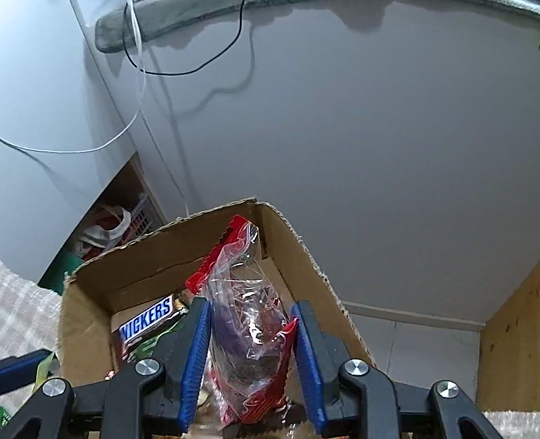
- Tell me the distance between the camera and the spot at pixel [185, 161].
A: 25 inches
B: 37 inches
- A
- What's nearer the camera in this picture, the spot at pixel [147, 116] or the spot at pixel [12, 406]?
A: the spot at pixel [12, 406]
B: the spot at pixel [147, 116]
- A
- What's the z-distance of the spot at pixel [0, 198] from the camera?
A: 14 inches
B: 3 inches
C: 7 inches
D: 30 inches
- A
- Work out which of the spot at pixel [109, 402] and the spot at pixel [218, 162] is closer to the camera.
A: the spot at pixel [109, 402]
B: the spot at pixel [218, 162]
- A
- Give me the depth of the spot at pixel [88, 143].
A: 21 inches
B: 11 inches
C: 40 inches
D: 6 inches
- A
- Can you measure the spot at pixel [88, 143] to the spot at pixel [12, 406]?
A: 20 inches
B: 34 inches
C: 58 inches
D: 11 inches
- A
